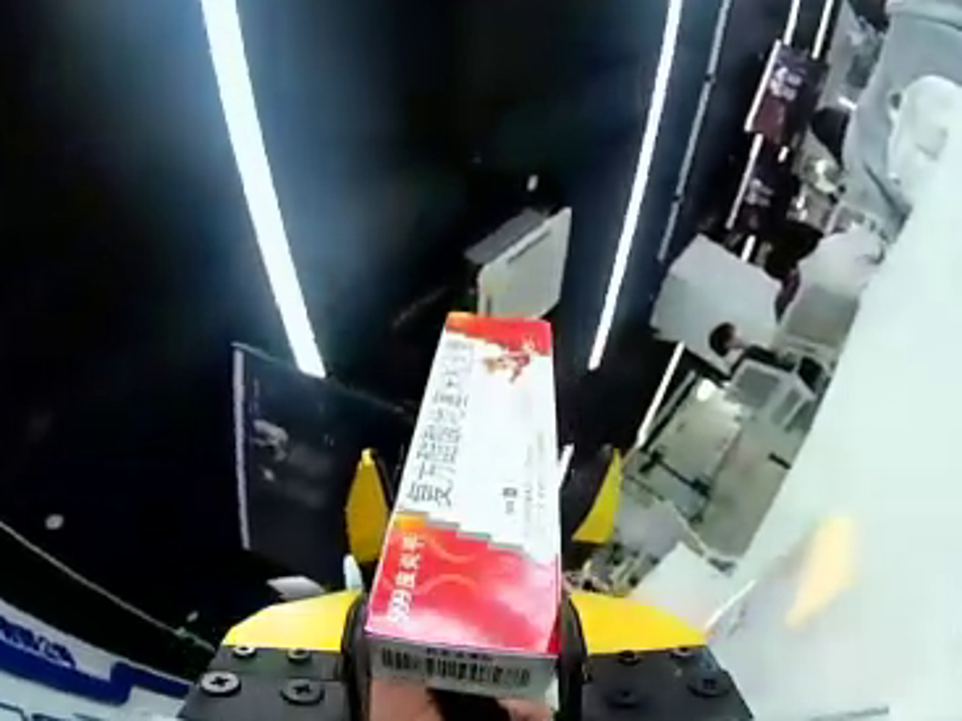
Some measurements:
**Can you tell whether the red-and-white box is broader than 3 inches? True or false?**
False

